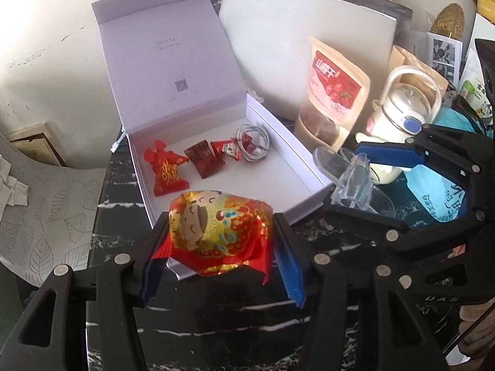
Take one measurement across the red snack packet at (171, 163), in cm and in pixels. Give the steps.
Physical span ≈ 5.7 cm
Edge pixels: (152, 169), (188, 159)
Span in the image = √((188 - 152)² + (169 - 159)²) = 37 px
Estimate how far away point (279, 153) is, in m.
0.35
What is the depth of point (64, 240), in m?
0.52
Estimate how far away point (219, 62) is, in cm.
36.2
